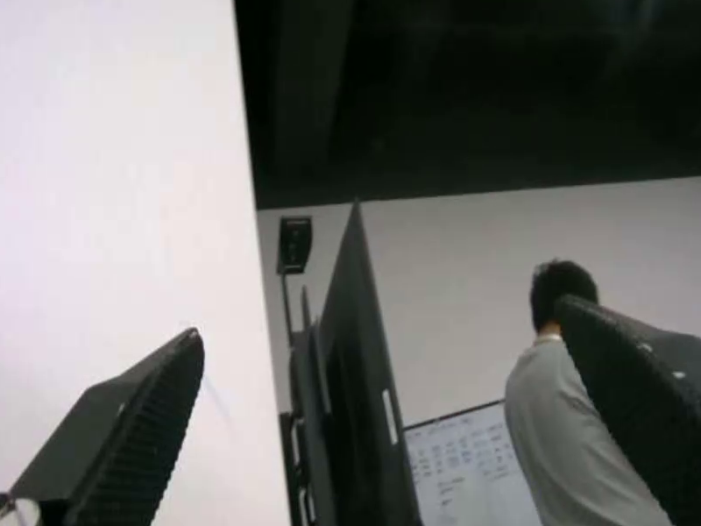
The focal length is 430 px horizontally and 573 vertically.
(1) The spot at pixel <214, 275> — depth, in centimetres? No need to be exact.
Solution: 92 centimetres
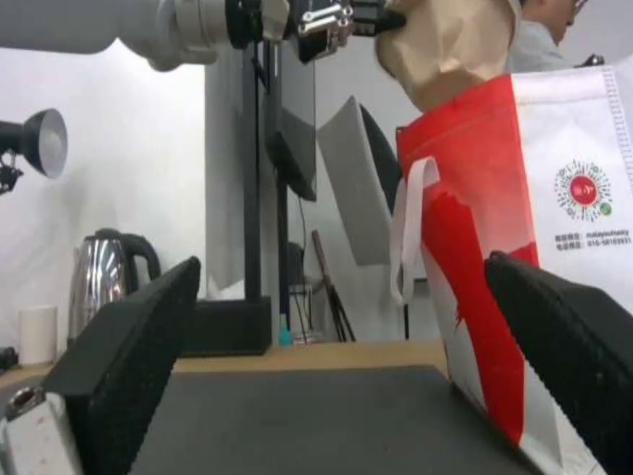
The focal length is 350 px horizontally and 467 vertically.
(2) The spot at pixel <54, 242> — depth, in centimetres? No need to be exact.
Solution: 100 centimetres
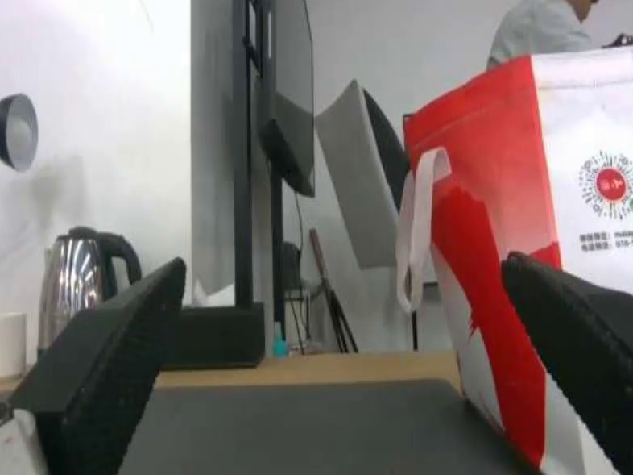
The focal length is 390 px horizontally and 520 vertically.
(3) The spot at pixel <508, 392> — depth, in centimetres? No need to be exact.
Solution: 37 centimetres
